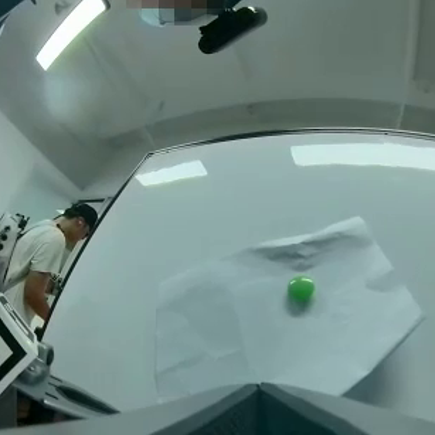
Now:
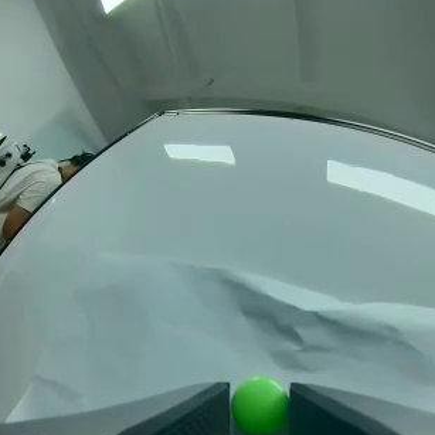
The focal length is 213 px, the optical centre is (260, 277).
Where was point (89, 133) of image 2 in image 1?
[60, 184]
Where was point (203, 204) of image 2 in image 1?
[225, 213]
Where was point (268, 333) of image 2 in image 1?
[288, 262]
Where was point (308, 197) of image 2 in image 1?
[286, 191]
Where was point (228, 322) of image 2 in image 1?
[266, 264]
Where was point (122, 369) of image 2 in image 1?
[216, 309]
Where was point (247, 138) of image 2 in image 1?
[232, 161]
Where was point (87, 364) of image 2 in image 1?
[190, 319]
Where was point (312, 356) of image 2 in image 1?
[311, 264]
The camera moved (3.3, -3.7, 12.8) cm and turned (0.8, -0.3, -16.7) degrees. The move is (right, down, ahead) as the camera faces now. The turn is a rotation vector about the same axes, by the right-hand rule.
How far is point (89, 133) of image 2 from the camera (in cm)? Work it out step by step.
In image 1: (60, 184)
Lens distortion: too large to triangulate
Depth ≈ 193.3 cm
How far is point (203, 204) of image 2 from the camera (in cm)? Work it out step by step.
In image 1: (225, 213)
Lens distortion: small
With the camera's turn undone = (225, 213) rotated by (-0.8, 0.3, 16.7) degrees = (246, 209)
Shift in x = 246 − 203 = 43 px
Pixels from centre = 246 − 260 = -14 px
Depth = (focal length × move right − pixels from centre × move ahead) ÷ shift = (213 × 3.3 − (-14) × 12.8) ÷ 43 = (702.9 − (-179.2)) ÷ 43 = 882.1 ÷ 43 = 20.5 cm
